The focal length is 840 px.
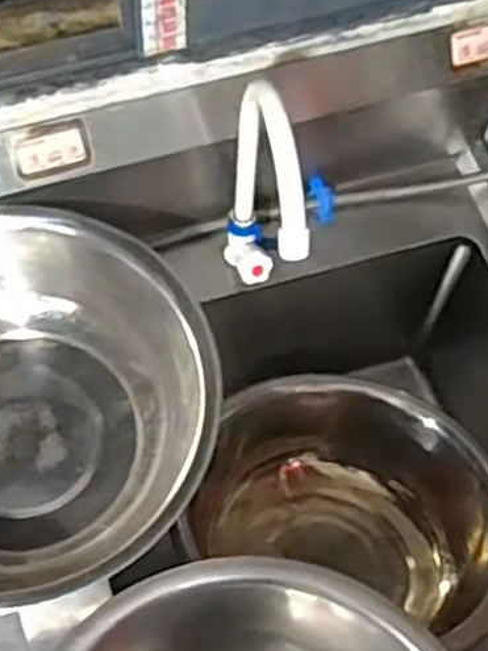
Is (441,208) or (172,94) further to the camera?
(441,208)

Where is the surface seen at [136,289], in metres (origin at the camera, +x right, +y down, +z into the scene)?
(-0.102, -0.031, 0.796)

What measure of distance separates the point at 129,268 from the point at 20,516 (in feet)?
0.859

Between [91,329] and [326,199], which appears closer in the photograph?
[91,329]

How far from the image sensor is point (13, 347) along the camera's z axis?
897mm

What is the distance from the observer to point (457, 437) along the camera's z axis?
38.10 inches

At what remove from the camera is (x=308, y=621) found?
70.1 cm

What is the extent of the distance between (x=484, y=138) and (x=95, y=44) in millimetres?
488

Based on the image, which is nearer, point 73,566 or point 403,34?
point 73,566

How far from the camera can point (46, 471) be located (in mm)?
820

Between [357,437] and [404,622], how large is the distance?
0.352 meters

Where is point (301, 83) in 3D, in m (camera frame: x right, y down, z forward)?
(0.057, -0.241, 0.917)

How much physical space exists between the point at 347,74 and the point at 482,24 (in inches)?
5.62

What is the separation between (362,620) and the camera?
26.77 inches

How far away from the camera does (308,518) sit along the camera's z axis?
3.341ft

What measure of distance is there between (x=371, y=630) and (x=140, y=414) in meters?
0.322

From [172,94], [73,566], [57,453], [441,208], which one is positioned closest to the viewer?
[73,566]

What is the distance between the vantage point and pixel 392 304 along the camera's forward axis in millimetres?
1155

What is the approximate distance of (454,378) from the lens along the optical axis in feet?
3.770

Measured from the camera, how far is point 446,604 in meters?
0.898

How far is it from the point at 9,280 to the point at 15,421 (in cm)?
15.3

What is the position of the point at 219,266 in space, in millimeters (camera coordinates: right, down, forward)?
(-30, -63, 975)

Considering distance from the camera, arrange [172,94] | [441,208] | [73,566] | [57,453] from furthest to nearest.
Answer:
[441,208], [172,94], [57,453], [73,566]
